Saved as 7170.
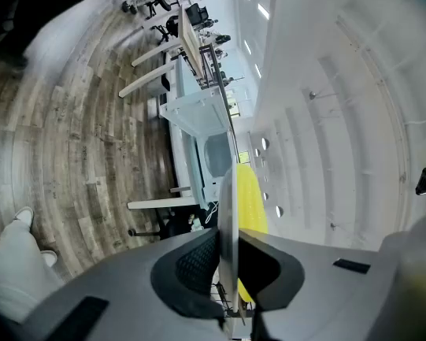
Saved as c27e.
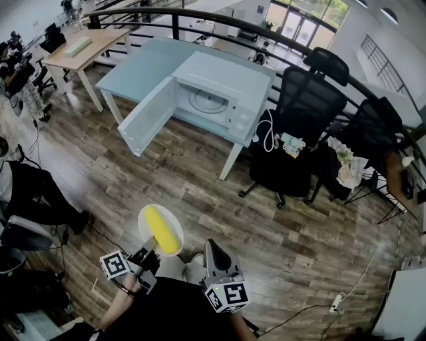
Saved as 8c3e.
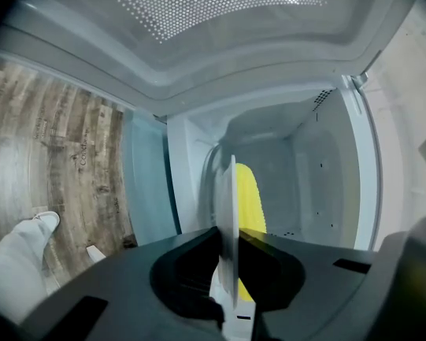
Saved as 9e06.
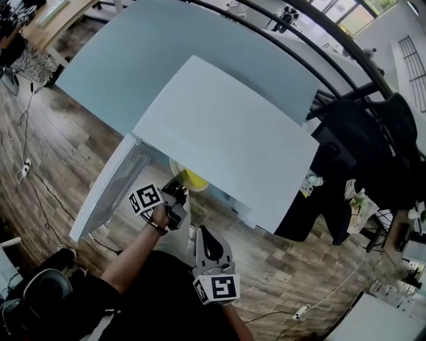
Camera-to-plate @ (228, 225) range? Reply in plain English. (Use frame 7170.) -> The depth is 0.09 m.
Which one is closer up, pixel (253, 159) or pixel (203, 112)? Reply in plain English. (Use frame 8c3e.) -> Pixel (203, 112) is closer.
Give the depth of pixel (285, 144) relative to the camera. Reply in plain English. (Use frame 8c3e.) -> About 0.29 m from the camera.
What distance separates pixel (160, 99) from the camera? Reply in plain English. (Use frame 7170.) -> Roughly 1.73 m.
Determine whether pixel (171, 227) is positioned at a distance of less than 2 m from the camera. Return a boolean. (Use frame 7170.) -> True
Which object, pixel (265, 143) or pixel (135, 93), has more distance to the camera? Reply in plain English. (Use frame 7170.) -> I think pixel (265, 143).
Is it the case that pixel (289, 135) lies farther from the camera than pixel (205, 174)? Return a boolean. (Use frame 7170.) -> True
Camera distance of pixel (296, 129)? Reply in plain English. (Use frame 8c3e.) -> About 0.21 m.
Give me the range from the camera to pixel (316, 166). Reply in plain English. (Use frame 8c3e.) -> I'd say 0.19 m.
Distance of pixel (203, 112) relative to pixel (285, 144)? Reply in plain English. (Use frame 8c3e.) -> 0.27 m
